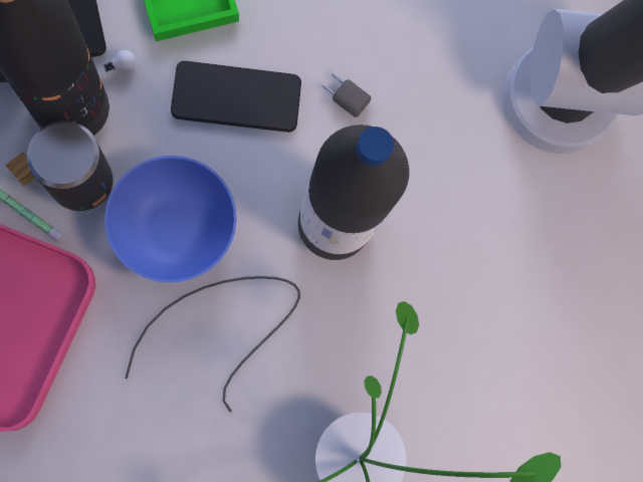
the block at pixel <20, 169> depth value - 96.4 centimetres.
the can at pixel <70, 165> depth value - 88.4 centimetres.
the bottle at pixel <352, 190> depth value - 75.3 centimetres.
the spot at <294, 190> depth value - 101.6 centimetres.
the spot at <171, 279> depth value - 93.2 centimetres.
